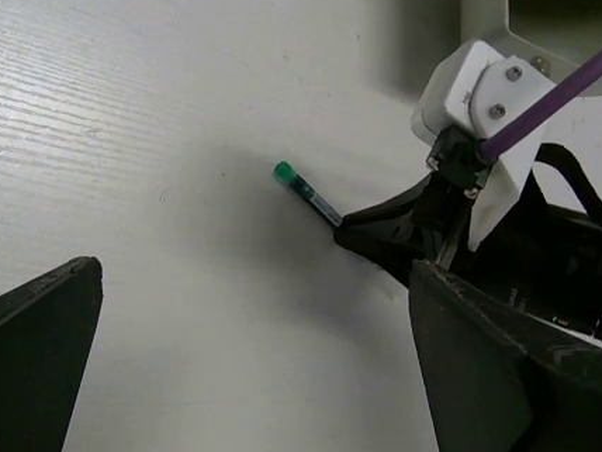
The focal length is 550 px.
Along the camera's viewing axis, the spot at pixel <402, 430> is 42 cm out.
The direct distance between the spot at pixel <65, 276> and the spot at pixel <356, 24> works out to 31 cm.
Seen from the camera, the spot at pixel <199, 13> lies at a depth of 30 cm.
Of the two, the spot at pixel <477, 204> and the spot at pixel <356, 24>, the farther is the spot at pixel <356, 24>.
The spot at pixel <372, 20> is at a depth of 39 cm.
